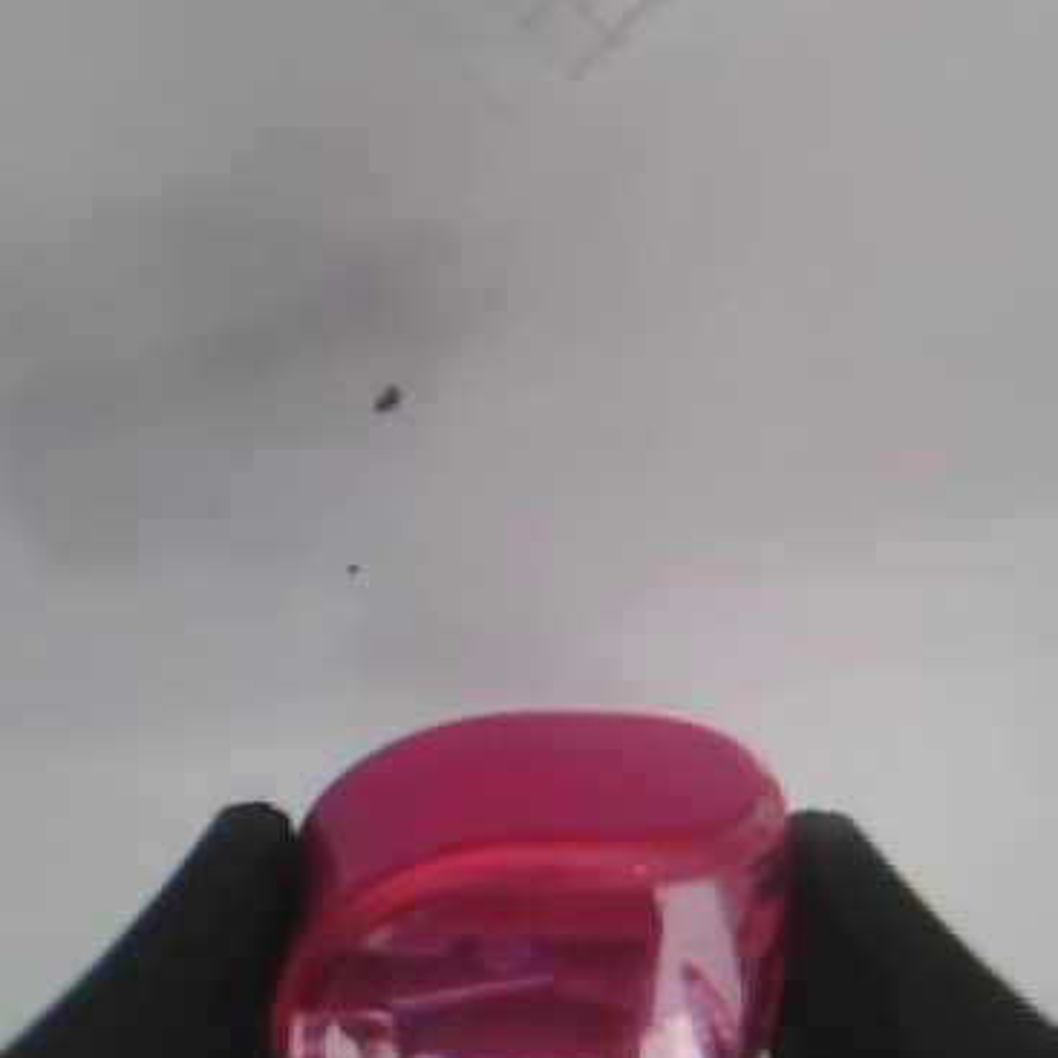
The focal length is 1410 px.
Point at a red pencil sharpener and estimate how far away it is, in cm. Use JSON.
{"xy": [537, 947], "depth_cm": 10.2}
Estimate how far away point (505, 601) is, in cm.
15.2
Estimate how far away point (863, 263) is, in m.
0.133
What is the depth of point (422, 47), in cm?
11.7
